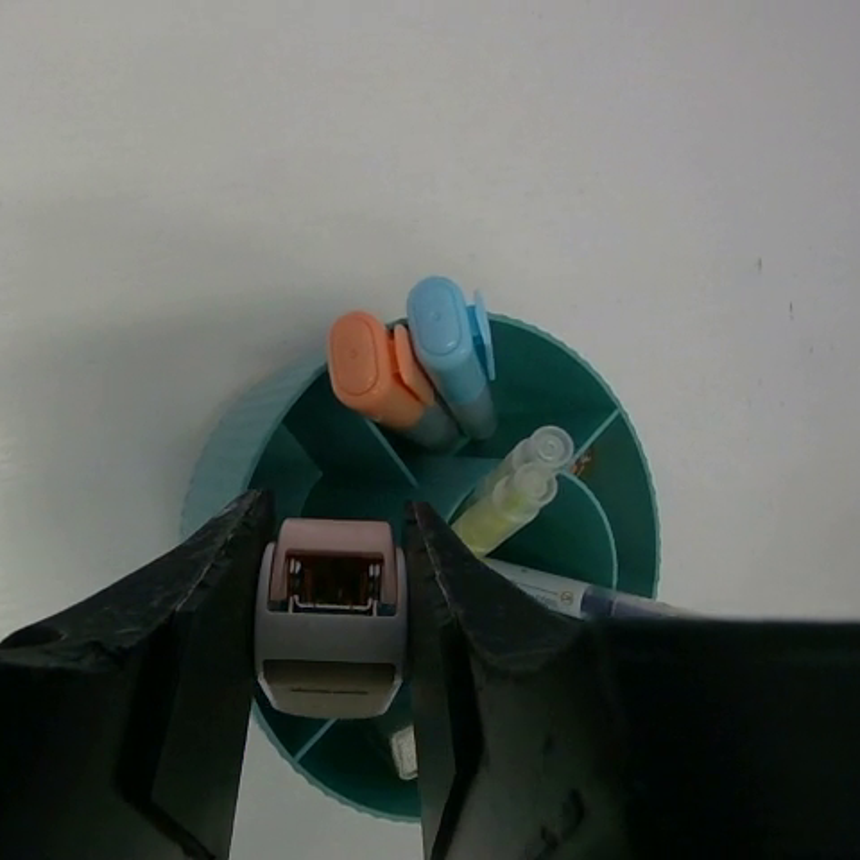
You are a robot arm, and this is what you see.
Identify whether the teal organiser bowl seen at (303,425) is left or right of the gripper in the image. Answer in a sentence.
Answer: The answer is left.
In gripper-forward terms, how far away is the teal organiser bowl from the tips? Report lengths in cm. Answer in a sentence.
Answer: That'd be 7.2 centimeters.
